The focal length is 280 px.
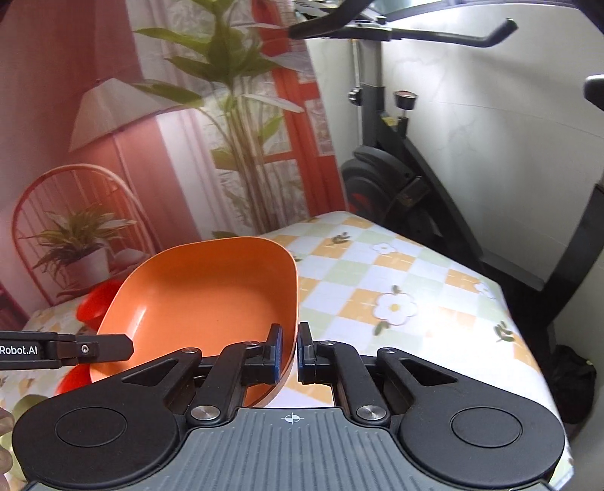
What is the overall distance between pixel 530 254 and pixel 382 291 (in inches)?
24.09

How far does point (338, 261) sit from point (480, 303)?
0.223 metres

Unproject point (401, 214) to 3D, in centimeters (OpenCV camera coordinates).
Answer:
(27.4, -12.0, 64.3)

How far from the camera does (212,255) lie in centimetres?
20.9

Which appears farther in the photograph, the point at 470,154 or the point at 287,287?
the point at 470,154

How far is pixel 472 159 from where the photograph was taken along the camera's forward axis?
0.671m

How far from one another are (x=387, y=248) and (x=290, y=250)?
0.168m

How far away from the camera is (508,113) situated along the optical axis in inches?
19.11

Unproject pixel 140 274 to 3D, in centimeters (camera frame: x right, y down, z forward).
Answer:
(-11.6, 0.9, 20.0)

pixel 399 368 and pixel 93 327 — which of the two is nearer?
pixel 399 368

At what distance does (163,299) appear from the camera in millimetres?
204

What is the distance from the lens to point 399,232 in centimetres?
68.5

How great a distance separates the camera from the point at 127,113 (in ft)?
1.607

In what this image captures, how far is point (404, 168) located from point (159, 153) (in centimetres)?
57.5

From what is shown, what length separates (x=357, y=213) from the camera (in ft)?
2.884

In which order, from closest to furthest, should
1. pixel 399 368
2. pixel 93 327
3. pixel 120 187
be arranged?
pixel 399 368, pixel 93 327, pixel 120 187

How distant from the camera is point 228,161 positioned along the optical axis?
2.070 ft

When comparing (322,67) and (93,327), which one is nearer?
(93,327)

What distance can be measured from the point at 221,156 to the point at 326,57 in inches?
24.69

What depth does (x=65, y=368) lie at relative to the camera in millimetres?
358

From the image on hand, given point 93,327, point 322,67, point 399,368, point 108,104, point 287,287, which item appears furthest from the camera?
point 322,67

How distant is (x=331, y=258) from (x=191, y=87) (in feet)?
1.606

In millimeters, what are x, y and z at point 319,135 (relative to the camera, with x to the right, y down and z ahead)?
(77, -318, 649)
